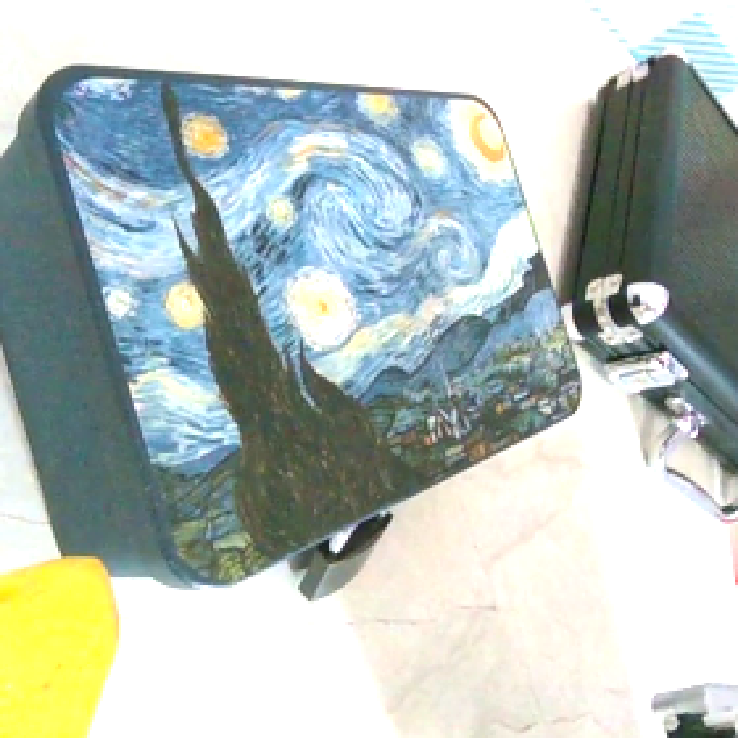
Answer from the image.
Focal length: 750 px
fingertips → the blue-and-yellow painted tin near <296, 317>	123 mm
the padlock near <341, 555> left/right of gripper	left
